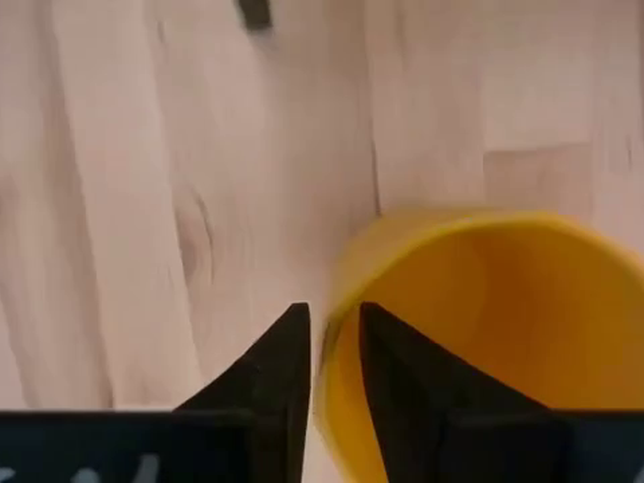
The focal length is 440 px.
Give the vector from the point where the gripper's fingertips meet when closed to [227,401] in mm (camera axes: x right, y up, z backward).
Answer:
(-17, -3, 51)

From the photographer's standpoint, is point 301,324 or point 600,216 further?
point 600,216

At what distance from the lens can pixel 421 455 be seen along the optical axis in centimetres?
6.7

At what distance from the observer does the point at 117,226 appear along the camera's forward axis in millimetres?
193

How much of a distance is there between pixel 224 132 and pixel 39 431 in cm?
16.9

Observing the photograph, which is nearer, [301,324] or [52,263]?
[301,324]

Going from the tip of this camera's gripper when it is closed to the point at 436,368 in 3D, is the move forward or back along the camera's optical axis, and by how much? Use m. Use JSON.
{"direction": "back", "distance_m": 0.039}

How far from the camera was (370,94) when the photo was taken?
187mm

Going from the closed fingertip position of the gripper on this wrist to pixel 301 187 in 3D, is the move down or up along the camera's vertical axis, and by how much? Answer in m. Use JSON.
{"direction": "up", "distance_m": 0.043}

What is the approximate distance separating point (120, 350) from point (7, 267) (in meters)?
0.07

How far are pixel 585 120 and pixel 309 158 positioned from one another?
0.12 meters

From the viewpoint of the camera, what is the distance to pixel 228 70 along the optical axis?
18.4 centimetres

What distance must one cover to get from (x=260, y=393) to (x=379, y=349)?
0.103 ft

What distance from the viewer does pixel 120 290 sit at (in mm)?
197

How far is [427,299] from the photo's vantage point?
19.8 centimetres

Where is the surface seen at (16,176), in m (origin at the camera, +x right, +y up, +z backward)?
(-0.139, 0.030, -0.188)

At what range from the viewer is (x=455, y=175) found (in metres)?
0.19

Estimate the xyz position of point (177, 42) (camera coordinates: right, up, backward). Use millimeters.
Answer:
(-62, 85, -182)

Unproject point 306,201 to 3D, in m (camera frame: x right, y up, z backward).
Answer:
(-0.007, 0.018, -0.193)

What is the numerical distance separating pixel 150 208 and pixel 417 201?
120mm

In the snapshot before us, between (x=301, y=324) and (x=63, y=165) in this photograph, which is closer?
(x=301, y=324)

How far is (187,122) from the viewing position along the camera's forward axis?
0.19 m

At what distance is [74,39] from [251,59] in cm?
7.7

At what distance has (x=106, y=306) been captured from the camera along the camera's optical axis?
0.651 feet

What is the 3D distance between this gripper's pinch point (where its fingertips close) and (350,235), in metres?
0.09
